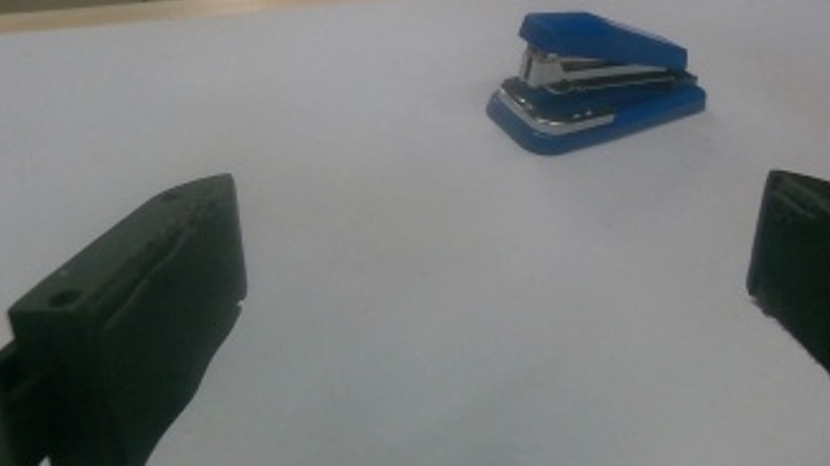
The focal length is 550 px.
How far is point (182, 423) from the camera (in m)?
0.156
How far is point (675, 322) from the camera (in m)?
0.203
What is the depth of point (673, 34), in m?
0.437
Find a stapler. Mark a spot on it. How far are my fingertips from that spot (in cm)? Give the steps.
Where the fingertips would meet: at (487, 197), depth ~ 11.4 cm
Stapler: at (604, 85), depth ~ 29.9 cm
Ahead = object depth - fingertip depth = 29.9 - 11.4 = 18.5 cm
Right of the fingertips ~ 7.9 cm
Down from the fingertips ~ -4.8 cm
Straight-line distance = sqrt(ahead**2 + right**2 + down**2) = sqrt(18.5**2 + 7.9**2 + (-4.8)**2) = 20.7 cm
